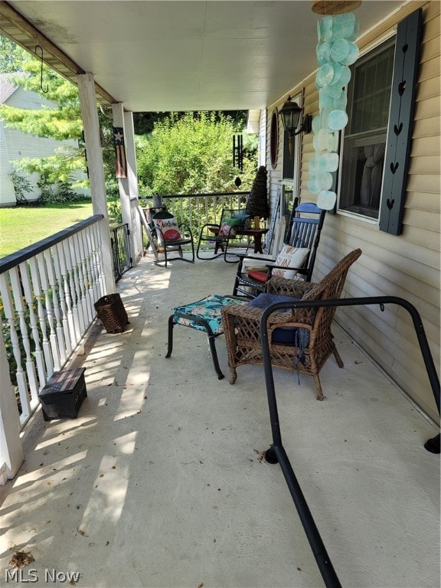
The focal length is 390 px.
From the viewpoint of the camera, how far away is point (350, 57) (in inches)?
79.8

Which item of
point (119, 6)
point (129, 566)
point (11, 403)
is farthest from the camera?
point (119, 6)

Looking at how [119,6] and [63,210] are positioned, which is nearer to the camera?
[119,6]

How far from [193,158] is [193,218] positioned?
2.42 metres

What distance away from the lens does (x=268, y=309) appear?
1.87 meters

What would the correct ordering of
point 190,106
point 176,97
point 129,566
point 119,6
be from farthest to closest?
point 190,106 > point 176,97 > point 119,6 > point 129,566

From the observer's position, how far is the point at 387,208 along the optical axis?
2615 millimetres

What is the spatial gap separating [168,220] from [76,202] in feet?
41.7

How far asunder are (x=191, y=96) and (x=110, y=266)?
3.18m

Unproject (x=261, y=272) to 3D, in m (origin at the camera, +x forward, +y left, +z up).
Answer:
(3.79, -0.40, 0.21)

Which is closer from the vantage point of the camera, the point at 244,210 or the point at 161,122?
the point at 244,210

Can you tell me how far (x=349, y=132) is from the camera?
3496 millimetres

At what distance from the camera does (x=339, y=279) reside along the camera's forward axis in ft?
7.86

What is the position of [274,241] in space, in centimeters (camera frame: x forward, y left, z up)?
(591, -82, 80)

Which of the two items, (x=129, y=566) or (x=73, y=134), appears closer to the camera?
(x=129, y=566)

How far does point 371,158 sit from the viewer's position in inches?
121

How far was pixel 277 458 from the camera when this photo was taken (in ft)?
6.01

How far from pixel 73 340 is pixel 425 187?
107 inches

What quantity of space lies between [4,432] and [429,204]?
253cm

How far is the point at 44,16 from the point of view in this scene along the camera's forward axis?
246 centimetres

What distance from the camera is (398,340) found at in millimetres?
2584

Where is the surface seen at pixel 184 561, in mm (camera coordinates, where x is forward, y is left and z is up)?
(1473, 138, -1015)

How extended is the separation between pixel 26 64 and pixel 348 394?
1075 centimetres
